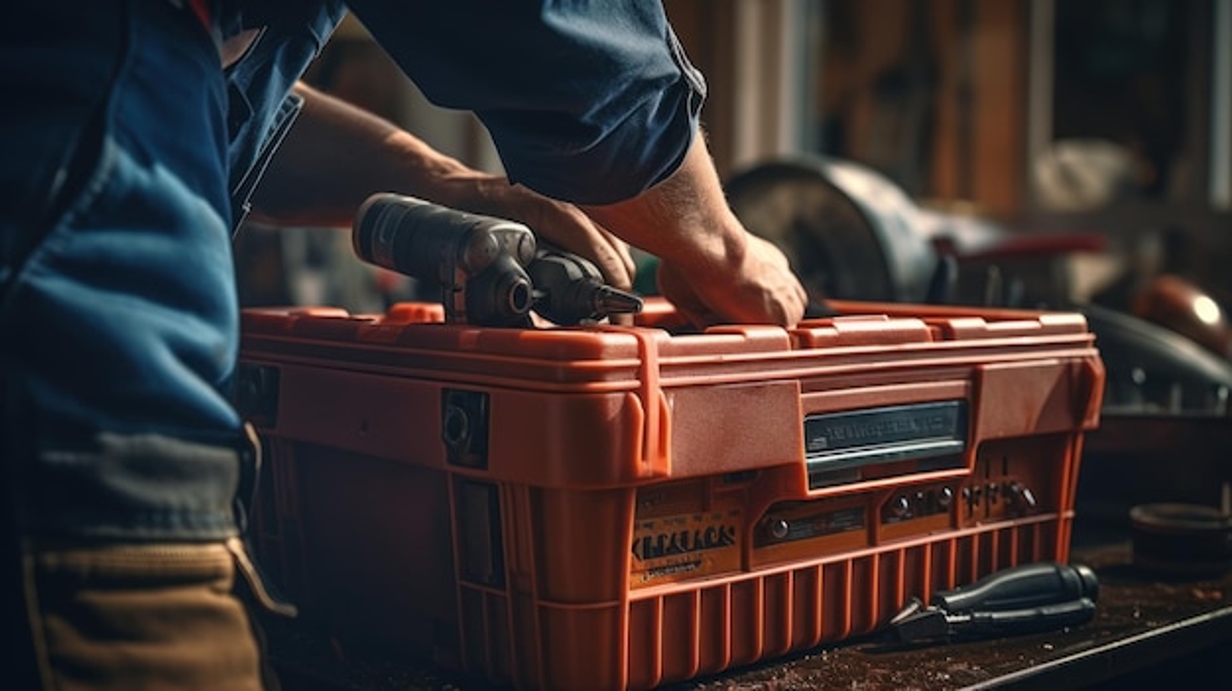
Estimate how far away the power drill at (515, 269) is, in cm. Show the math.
Opposite edges: (351, 240), (641, 309)
True size across the view: about 20.4 cm
Apparent size = sqrt((641 - 351)^2 + (309 - 240)^2) = 298 px
Focal length: about 1320 px
Distance from the camera = focal length * true size / apparent size = 1320 * 20.4 / 298 = 90.4 cm
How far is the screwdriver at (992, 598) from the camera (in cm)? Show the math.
Opposite edges: (889, 623), (1099, 587)
True size across the view: about 16.3 cm
Apparent size = sqrt((1099 - 889)^2 + (623 - 587)^2) = 213 px
Distance from the camera = focal length * true size / apparent size = 1320 * 16.3 / 213 = 101.0 cm
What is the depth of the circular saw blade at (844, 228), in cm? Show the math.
Opposite edges: (739, 220), (932, 233)
True size across the view: about 25.1 cm
Apparent size = sqrt((932 - 739)^2 + (233 - 220)^2) = 193 px
Distance from the camera = focal length * true size / apparent size = 1320 * 25.1 / 193 = 171.7 cm
